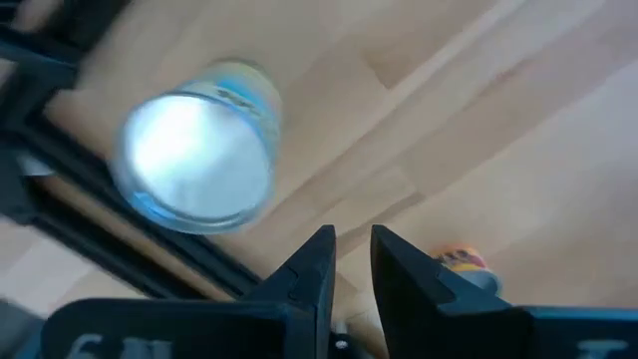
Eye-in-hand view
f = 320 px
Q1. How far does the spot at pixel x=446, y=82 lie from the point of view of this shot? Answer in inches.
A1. 8.7

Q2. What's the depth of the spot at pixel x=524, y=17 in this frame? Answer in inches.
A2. 8.0

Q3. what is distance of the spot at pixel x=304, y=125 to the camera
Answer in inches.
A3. 9.2

